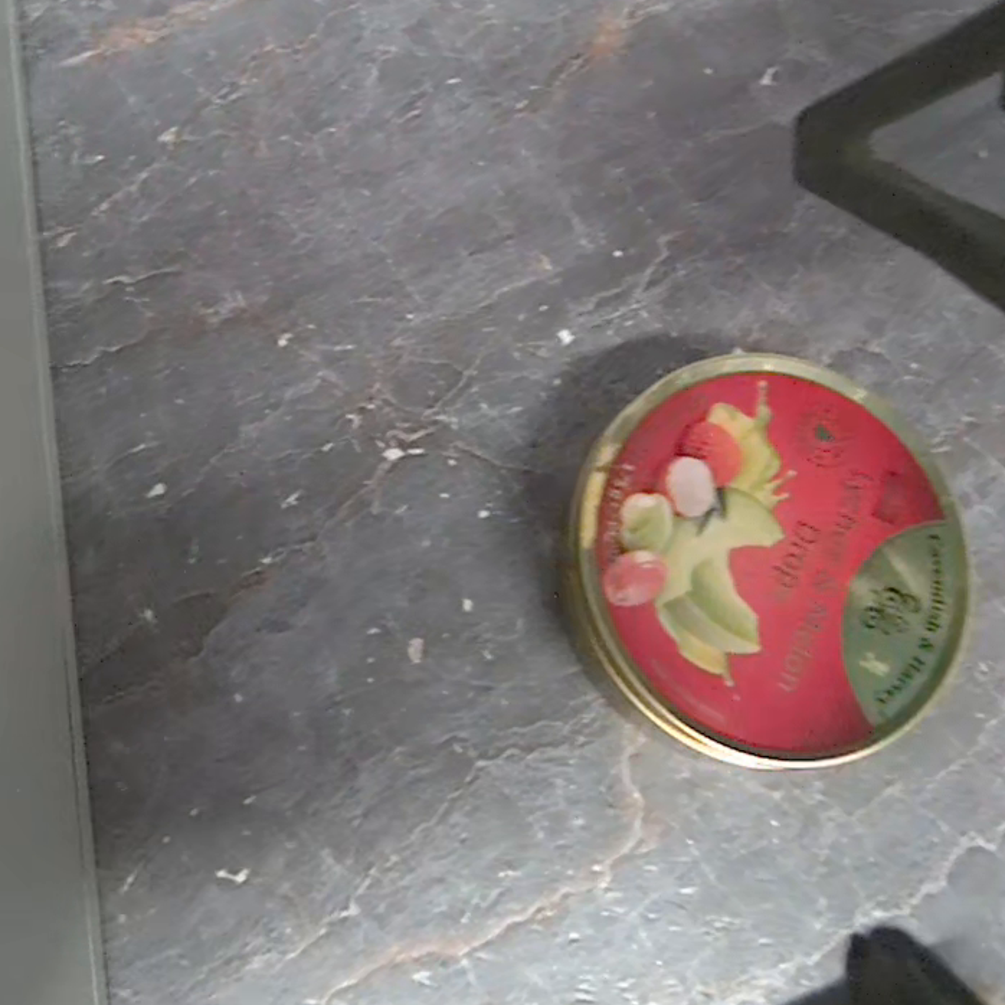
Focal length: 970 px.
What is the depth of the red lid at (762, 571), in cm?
24.8
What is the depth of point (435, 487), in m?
0.29
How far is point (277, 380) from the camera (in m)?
0.30
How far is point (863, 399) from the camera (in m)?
0.26
